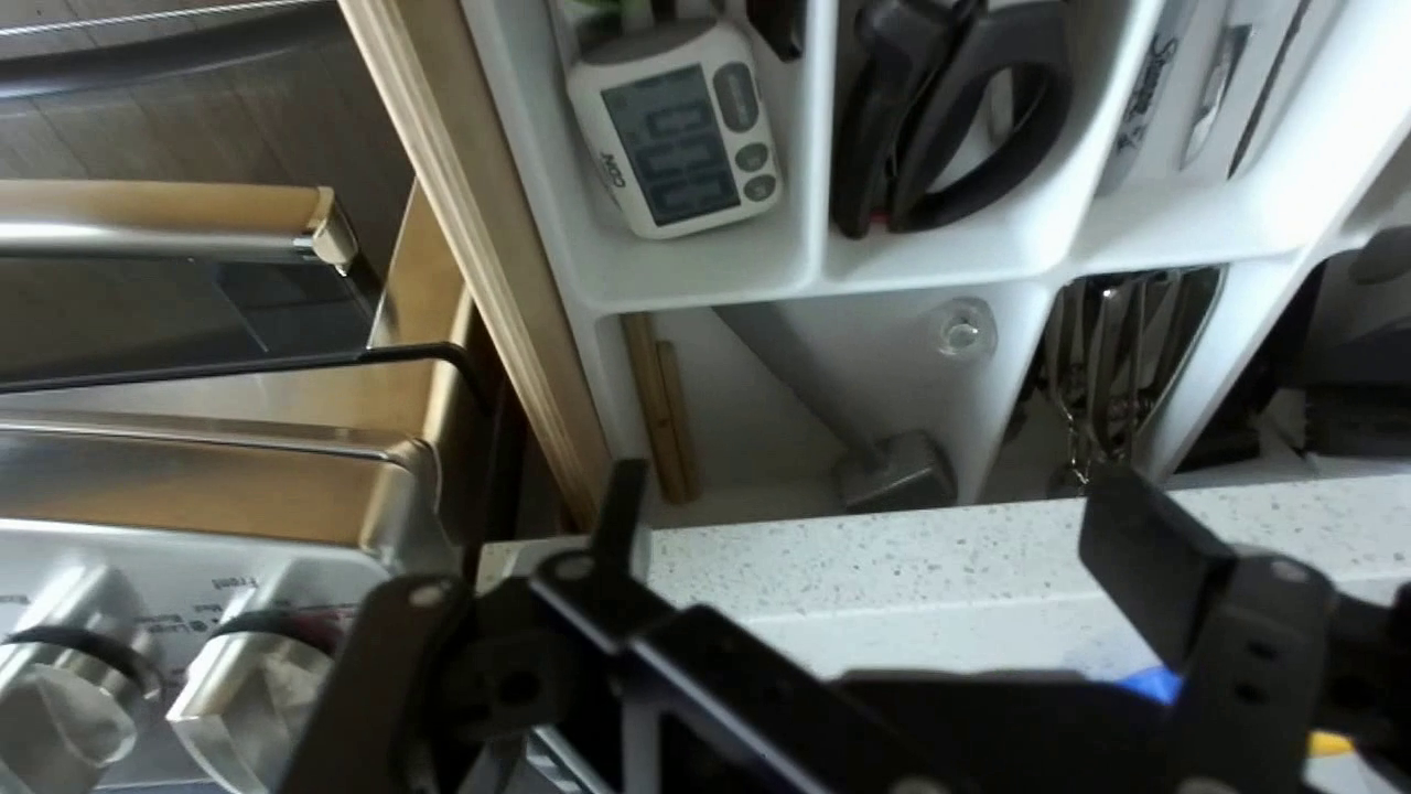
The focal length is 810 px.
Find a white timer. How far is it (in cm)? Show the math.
Location: (675, 128)
Opposite edges: (589, 152), (763, 104)
Span in the image = √((763 - 589)² + (152 - 104)²) = 180 px
Actual span ≈ 6.4 cm
Depth = focal length · actual span / span in the image = 810 · 6.4 / 180 = 28.8 cm
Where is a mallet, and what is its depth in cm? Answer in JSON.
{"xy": [897, 475], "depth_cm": 45.6}
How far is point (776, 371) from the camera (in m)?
0.414
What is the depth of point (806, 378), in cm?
42.2
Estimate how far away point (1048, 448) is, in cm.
44.5
